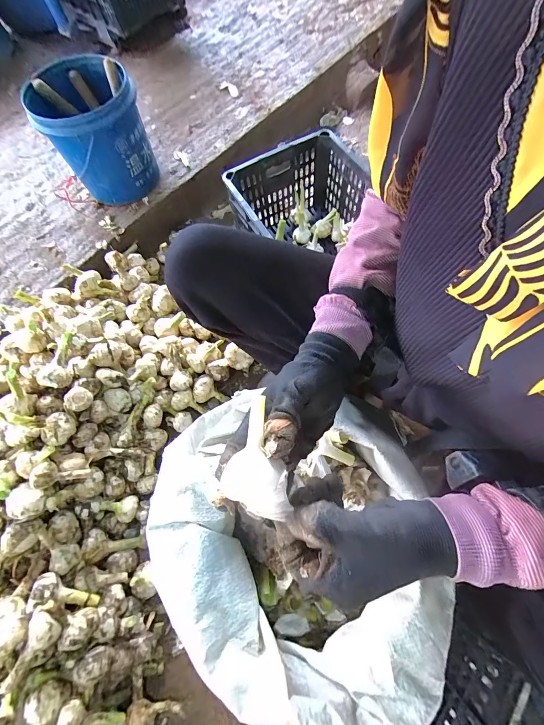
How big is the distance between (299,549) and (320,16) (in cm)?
193.8

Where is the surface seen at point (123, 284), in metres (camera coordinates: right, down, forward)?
(-0.377, -0.197, 0.782)

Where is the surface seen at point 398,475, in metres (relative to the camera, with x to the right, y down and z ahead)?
(0.155, 0.139, 0.377)

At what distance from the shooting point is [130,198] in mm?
884

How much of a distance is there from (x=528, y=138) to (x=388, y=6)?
5.846 ft

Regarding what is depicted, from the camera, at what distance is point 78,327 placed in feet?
2.106

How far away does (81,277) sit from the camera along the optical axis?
766mm

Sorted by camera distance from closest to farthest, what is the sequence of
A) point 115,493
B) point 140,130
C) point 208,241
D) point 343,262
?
1. point 343,262
2. point 208,241
3. point 115,493
4. point 140,130

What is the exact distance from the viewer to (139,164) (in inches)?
32.14

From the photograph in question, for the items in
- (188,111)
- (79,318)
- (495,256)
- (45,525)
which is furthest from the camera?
(188,111)

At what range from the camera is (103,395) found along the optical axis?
638mm

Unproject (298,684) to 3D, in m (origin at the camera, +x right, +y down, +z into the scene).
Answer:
(0.026, 0.313, 0.299)

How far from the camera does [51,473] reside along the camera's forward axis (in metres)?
0.523

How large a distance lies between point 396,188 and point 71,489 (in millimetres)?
669

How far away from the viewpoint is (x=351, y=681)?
276 millimetres

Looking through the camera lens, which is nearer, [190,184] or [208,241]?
[208,241]

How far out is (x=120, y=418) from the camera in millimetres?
653

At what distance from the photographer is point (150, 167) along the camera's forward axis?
84.1 centimetres

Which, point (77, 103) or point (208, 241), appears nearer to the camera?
point (208, 241)

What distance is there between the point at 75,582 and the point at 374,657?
51.6 centimetres

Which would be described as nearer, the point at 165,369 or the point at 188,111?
the point at 165,369

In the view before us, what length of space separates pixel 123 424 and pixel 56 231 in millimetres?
581

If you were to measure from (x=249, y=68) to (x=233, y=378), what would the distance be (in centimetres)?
117.5
